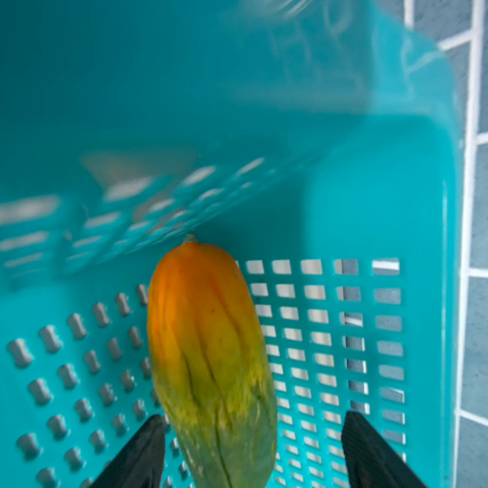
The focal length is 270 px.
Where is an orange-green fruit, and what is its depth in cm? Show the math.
Pixel: (208, 348)
Edges: (153, 379), (266, 355)
Apparent size = √((266 - 153)² + (379 - 355)²) = 116 px
Physical size ≈ 4.5 cm
Depth = focal length · physical size / apparent size = 270 · 4.5 / 116 = 10.5 cm
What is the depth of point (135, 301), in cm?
11.9
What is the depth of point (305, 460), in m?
0.154
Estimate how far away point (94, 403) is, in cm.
11.2
